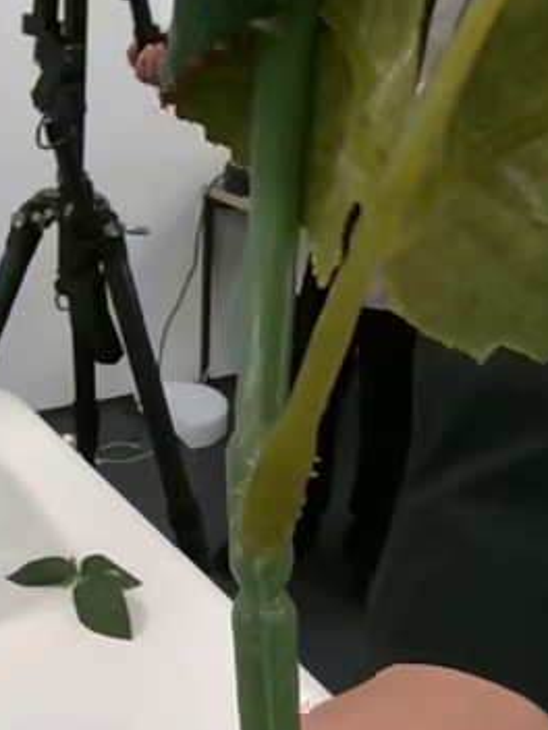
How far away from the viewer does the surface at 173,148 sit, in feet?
8.1
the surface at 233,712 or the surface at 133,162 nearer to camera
surface at 233,712
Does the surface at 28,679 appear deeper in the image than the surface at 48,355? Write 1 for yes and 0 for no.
0
